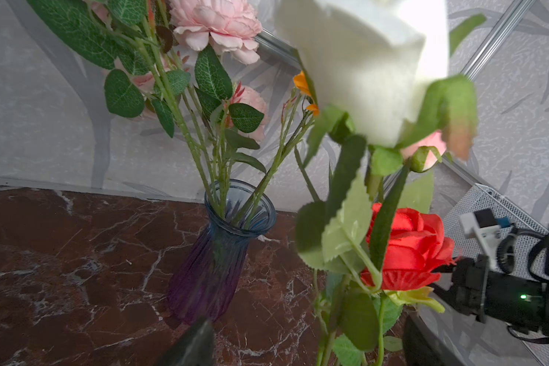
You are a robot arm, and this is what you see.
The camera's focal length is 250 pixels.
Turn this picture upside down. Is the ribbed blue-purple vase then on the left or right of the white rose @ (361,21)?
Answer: right
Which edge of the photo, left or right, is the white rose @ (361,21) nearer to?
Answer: right
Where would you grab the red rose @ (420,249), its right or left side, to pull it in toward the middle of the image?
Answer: left
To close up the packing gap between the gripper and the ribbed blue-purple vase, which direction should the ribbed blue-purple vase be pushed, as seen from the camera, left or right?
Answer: right
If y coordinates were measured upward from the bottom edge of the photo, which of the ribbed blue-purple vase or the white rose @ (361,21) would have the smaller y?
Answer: the ribbed blue-purple vase
